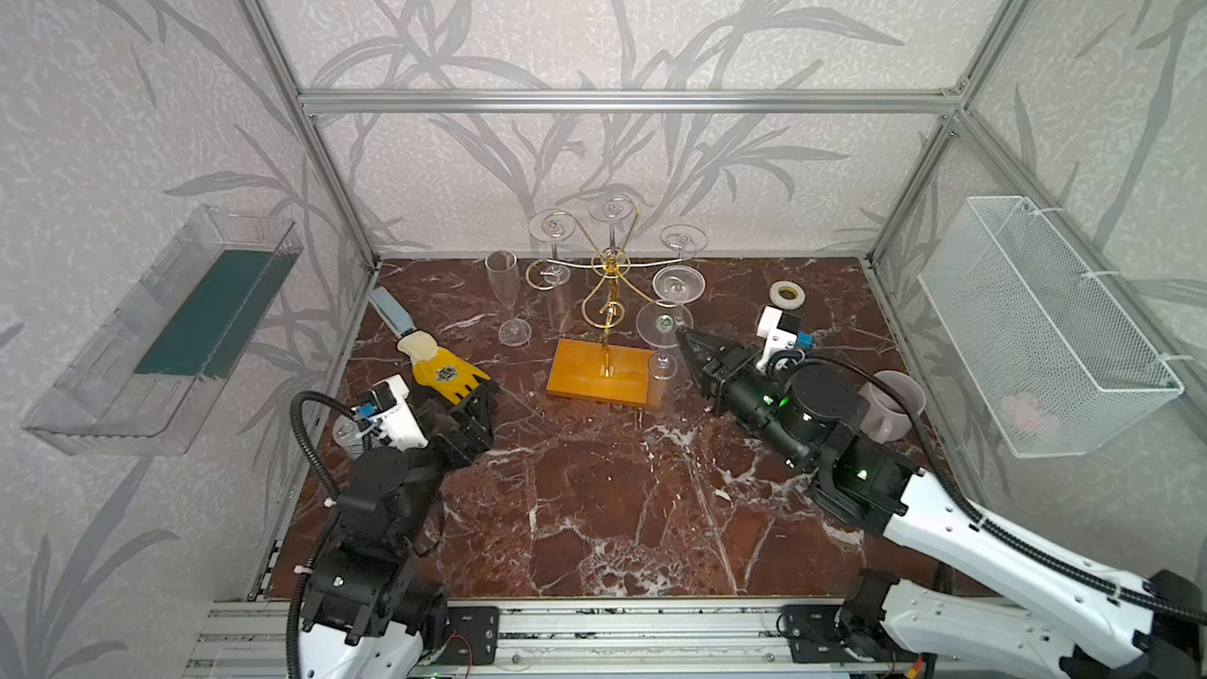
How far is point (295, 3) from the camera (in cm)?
85.2
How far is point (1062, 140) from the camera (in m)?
0.79
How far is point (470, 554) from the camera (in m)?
0.83
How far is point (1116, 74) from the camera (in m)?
0.71
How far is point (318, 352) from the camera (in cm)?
107.4
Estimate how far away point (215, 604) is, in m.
0.78
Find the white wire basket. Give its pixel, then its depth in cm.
(1069, 373), 62.5 cm
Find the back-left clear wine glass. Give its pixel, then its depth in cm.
(553, 226), 80.1 cm
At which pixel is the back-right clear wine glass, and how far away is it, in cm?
(686, 241), 80.2 cm
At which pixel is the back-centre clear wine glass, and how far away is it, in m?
(611, 208), 0.827 m
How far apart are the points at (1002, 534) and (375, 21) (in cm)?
106.3
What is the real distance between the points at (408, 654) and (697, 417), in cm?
57.3
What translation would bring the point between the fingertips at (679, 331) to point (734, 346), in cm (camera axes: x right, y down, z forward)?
5.6, 1.4, -4.8
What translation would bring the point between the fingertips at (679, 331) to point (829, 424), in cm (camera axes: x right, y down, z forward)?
11.3, 7.6, -17.2
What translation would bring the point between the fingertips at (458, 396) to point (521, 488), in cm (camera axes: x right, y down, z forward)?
6.2, 18.4, 16.3
